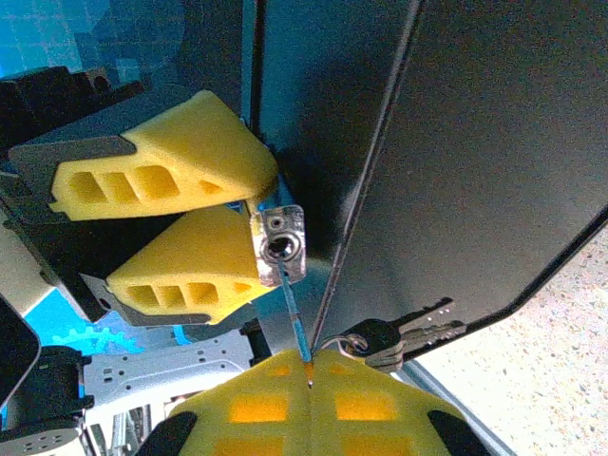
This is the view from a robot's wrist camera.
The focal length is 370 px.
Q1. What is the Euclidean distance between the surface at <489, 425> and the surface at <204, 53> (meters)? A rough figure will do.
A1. 0.70 m.

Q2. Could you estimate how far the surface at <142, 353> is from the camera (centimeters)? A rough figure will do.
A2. 45 cm.

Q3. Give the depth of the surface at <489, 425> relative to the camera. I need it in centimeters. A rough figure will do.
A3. 31 cm.

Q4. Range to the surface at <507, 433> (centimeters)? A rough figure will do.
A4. 29 cm.

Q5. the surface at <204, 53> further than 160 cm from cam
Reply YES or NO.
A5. NO.

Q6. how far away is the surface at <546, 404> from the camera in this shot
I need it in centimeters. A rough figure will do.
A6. 25 cm.

